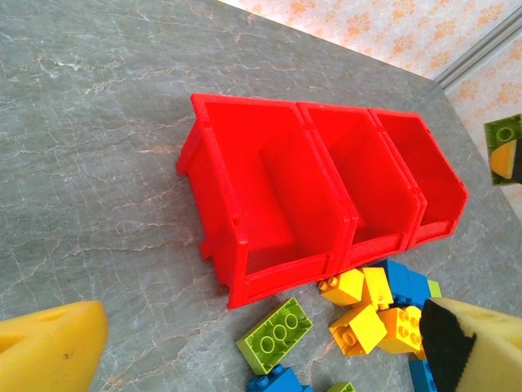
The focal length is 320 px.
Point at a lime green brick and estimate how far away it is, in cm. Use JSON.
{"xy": [434, 285], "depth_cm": 38.4}
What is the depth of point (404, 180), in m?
0.37
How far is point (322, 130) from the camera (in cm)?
39.3
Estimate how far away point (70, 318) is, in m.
0.08
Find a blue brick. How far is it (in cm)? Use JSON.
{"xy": [422, 380], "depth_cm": 33.1}
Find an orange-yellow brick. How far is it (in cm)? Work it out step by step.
Location: (360, 330)
Opposite edges: (338, 344), (378, 319)
Apparent size = √((378 - 338)² + (344 - 319)²) = 47 px
Real size ≈ 4.7 cm
Distance = focal length · real size / apparent size = 320 · 4.7 / 47 = 32.0 cm
